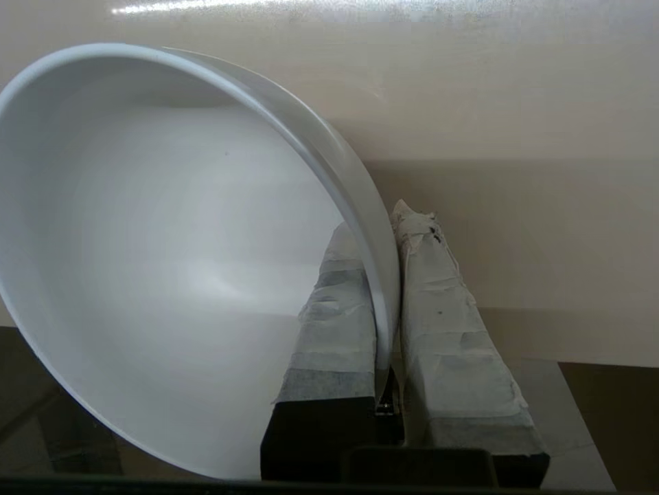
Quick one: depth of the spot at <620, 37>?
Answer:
Around 150 millimetres
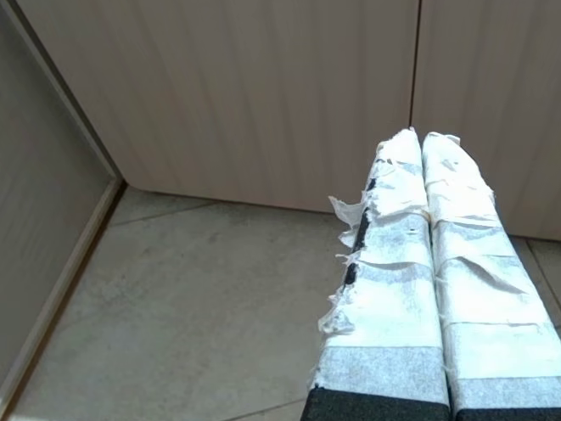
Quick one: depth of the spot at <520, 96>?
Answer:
Around 552 millimetres
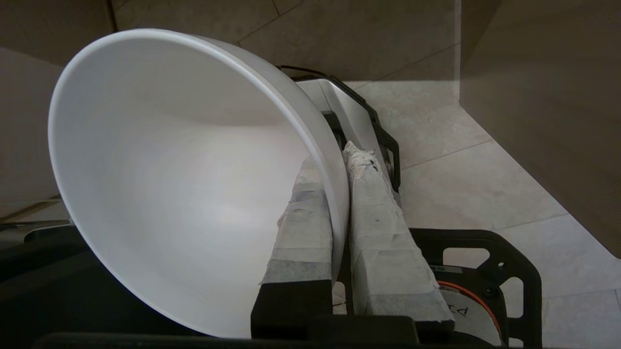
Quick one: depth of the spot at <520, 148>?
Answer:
Around 463 millimetres
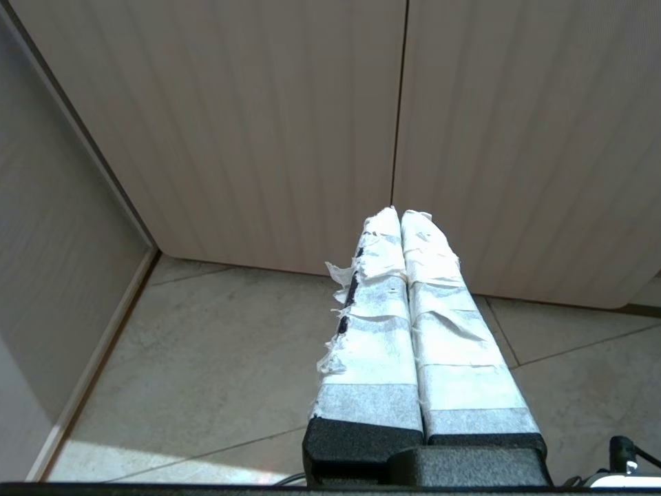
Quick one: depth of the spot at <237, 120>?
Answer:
Around 577 millimetres
